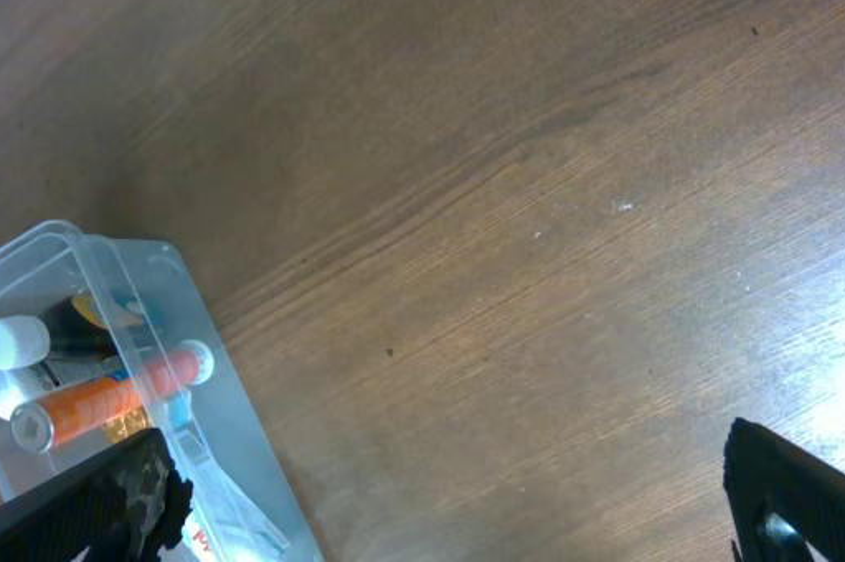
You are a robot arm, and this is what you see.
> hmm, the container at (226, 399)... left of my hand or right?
Left
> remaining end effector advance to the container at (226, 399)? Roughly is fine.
9 inches
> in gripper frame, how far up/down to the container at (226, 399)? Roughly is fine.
Down by 7 inches
